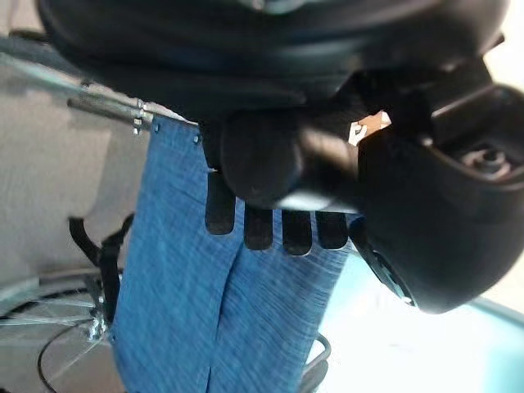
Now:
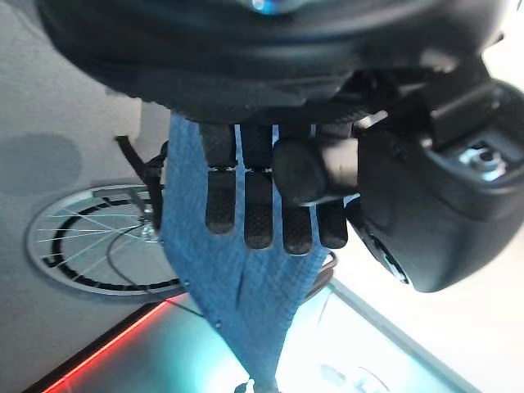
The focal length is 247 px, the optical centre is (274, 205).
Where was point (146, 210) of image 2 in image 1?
[100, 298]
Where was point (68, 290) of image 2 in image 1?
out of view
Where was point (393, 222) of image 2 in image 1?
moved
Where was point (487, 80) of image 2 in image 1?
on the gripper
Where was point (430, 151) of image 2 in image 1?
on the gripper
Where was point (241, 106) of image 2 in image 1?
on the gripper
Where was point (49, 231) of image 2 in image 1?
out of view
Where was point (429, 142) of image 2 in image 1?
on the gripper
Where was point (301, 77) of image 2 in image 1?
on the gripper
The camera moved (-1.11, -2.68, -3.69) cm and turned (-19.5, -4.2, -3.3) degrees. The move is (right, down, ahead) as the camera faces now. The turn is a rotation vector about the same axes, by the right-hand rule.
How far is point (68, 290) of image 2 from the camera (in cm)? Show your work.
Same point in image 1: out of view, so can't triangulate
Depth by eye ≈ 48.7 cm
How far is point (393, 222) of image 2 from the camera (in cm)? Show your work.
Same point in image 1: it moved, so can't triangulate
Depth by eye ≈ 8.5 cm
